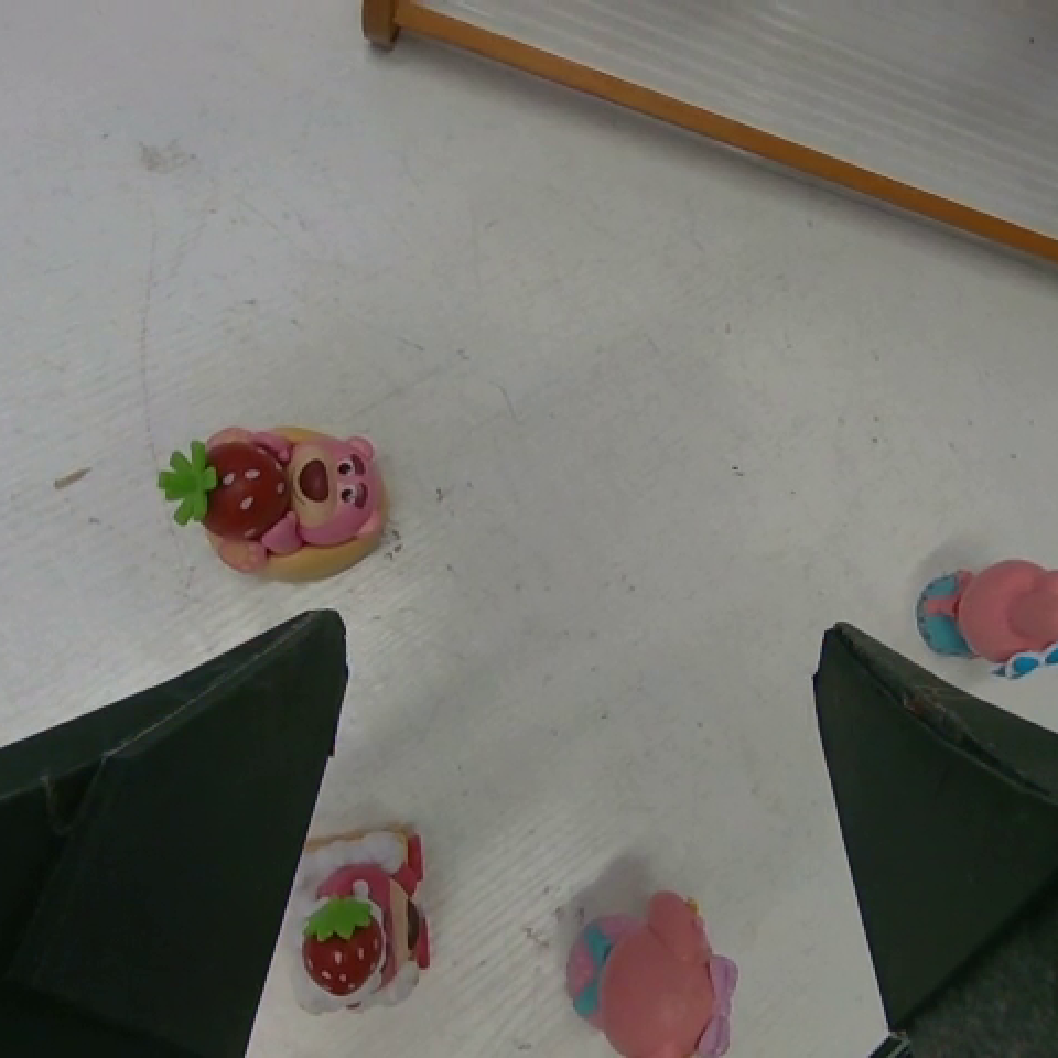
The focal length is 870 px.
Quick check: width of the strawberry toy at (230, 486), in mm?
I'd put it at 36 mm.
How far is the pink figurine at (646, 979) from where the picture was taken, in mm?
267 mm, roughly.
Between the pink figurine at (646, 979) and the strawberry toy at (230, 486), how far is it, in mm?
~199 mm
